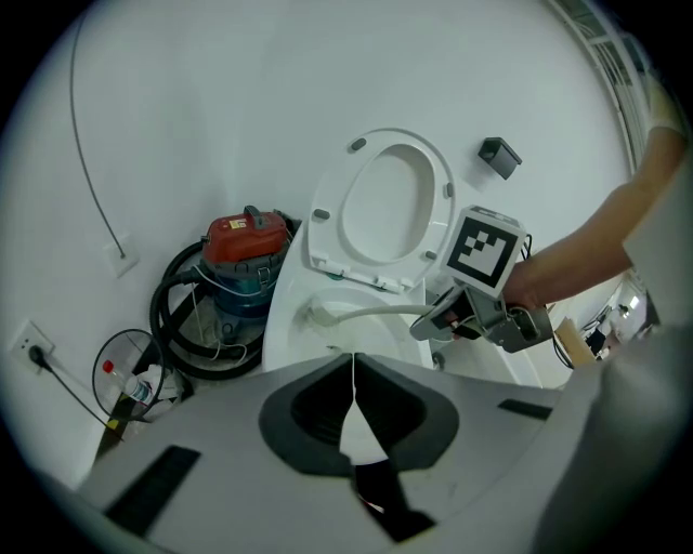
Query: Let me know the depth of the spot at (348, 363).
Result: 0.077 m
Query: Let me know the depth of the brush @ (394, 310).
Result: 0.260 m
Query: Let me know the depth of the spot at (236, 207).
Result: 0.717 m
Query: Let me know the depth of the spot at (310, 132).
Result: 0.543 m
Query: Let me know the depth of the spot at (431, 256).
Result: 0.438 m
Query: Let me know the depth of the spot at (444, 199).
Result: 0.383 m
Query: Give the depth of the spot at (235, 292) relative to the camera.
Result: 0.478 m
